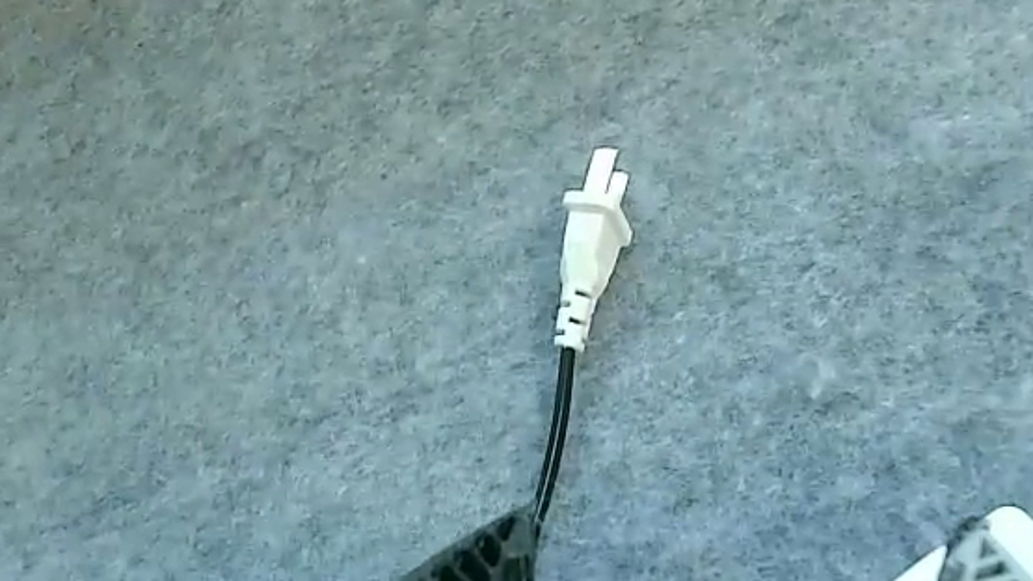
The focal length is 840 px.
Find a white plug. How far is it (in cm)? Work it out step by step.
Pixel: (596, 229)
Opposite edges: (591, 322), (603, 147)
Apparent span = sqrt((603 - 591)**2 + (322 - 147)**2) = 175 px
Actual span ~ 4.9 cm
Distance = focal length * actual span / apparent span = 840 * 4.9 / 175 = 23.5 cm
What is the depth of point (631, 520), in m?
0.196
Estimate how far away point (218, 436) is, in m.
0.231
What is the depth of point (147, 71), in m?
0.300
